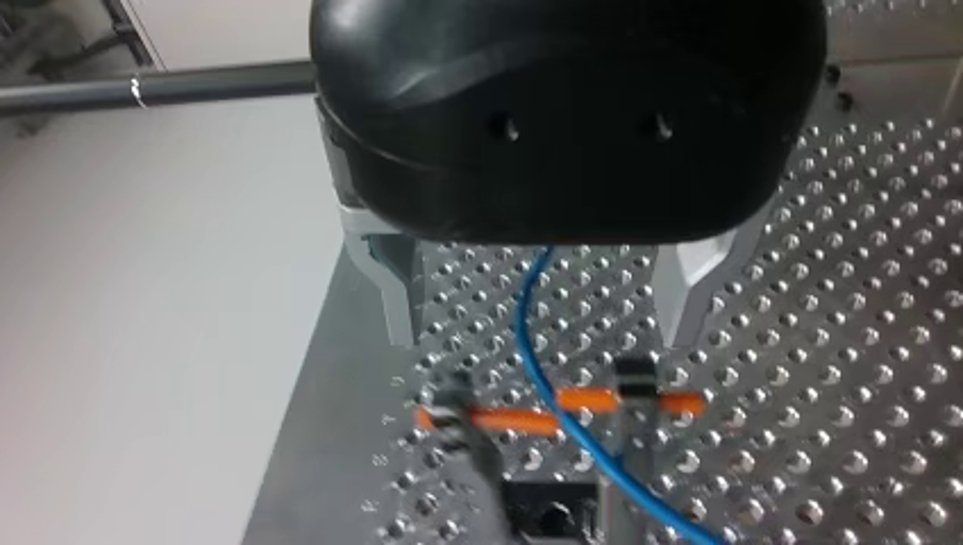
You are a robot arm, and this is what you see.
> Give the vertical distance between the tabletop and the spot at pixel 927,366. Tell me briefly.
It's 0.0 cm up.
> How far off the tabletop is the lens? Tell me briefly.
It's 25.1 cm up.
